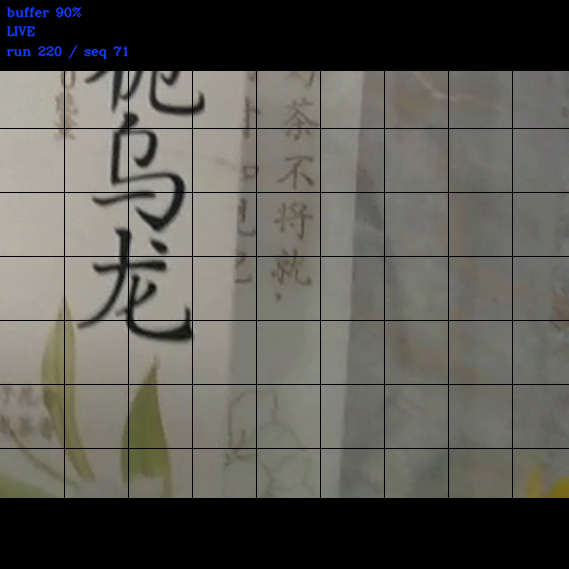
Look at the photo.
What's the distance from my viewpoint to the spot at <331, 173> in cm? 11.9 cm
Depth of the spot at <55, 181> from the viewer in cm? 6.6 cm
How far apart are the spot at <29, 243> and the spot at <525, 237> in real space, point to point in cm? 8.3 cm
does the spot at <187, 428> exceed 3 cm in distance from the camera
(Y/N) Y
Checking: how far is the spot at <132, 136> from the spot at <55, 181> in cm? 0.8 cm
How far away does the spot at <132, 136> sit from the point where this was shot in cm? 6.6 cm
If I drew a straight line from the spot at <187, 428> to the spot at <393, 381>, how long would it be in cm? 6.1 cm
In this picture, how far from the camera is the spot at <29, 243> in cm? 6.6 cm
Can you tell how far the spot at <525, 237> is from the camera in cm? 12.6 cm
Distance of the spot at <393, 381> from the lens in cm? 12.4 cm
